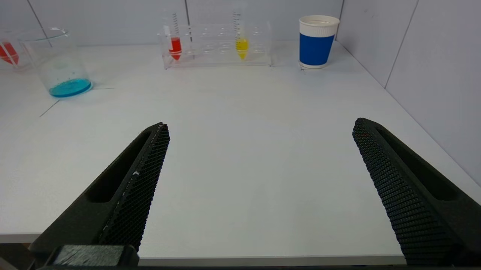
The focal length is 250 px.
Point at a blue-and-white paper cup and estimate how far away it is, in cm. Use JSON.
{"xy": [318, 25], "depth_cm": 44.6}
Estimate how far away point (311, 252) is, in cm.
21.0
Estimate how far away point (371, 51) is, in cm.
48.2
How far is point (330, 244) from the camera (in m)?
0.215
